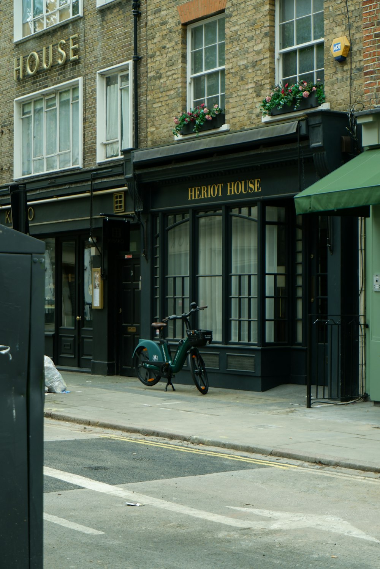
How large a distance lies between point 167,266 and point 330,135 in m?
4.96

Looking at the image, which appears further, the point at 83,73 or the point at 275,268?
the point at 83,73

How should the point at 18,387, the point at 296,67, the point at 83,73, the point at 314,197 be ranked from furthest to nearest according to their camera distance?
the point at 83,73 > the point at 296,67 > the point at 314,197 > the point at 18,387

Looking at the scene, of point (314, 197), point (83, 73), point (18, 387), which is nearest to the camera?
point (18, 387)

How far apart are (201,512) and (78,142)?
13376mm

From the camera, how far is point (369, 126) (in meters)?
12.0

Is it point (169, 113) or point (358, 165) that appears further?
point (169, 113)

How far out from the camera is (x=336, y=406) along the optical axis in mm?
11953

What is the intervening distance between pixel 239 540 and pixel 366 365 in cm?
749

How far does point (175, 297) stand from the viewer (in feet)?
51.7

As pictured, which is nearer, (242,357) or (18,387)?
(18,387)

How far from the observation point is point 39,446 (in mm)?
3682

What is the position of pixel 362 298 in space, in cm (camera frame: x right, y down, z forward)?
(278, 22, 1244)

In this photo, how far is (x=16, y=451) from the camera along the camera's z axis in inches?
141

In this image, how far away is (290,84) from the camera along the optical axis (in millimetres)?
13516

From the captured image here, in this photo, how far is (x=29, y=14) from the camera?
19.6m

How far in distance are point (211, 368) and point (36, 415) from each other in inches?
439

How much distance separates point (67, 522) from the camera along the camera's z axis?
5594 mm

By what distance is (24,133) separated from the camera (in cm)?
2011

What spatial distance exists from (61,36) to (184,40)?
14.2 ft

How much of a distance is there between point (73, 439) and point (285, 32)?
8.28 meters

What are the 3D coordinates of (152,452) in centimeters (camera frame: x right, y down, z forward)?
(-42, 189, 869)

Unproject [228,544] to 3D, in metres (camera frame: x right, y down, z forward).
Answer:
(0.26, 1.73, 5.14)
